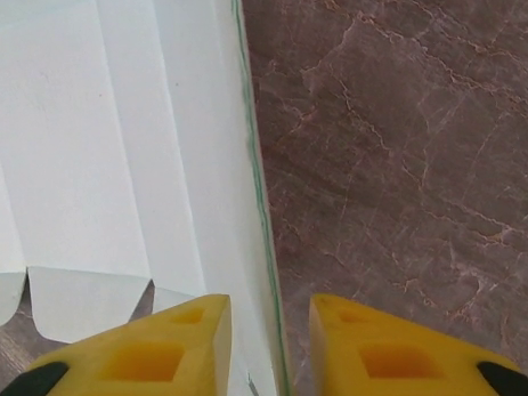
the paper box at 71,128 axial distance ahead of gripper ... 15.6 centimetres.
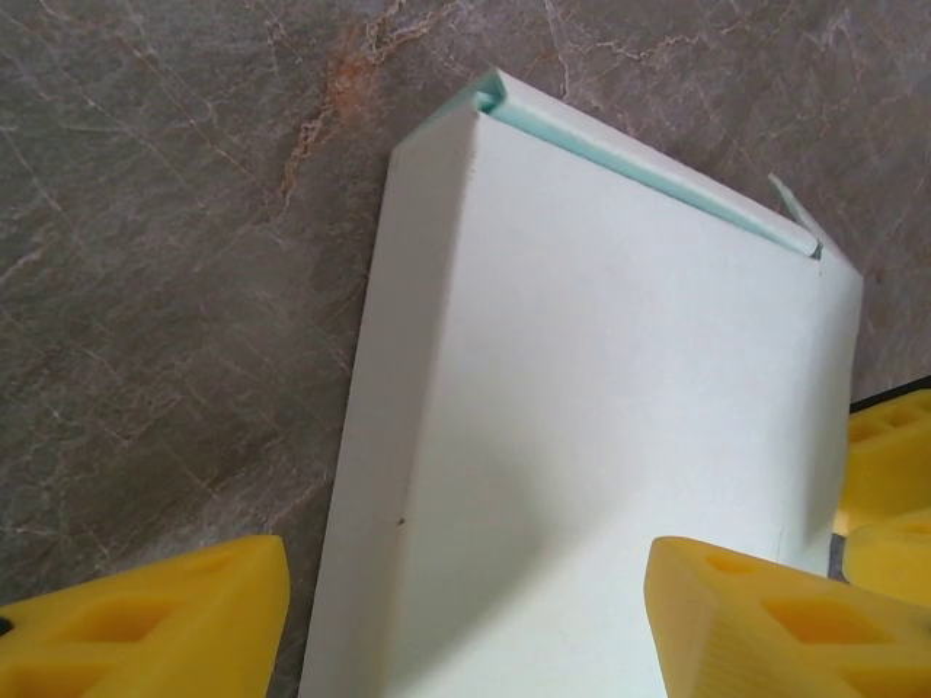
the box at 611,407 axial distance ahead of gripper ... 2.6 centimetres.
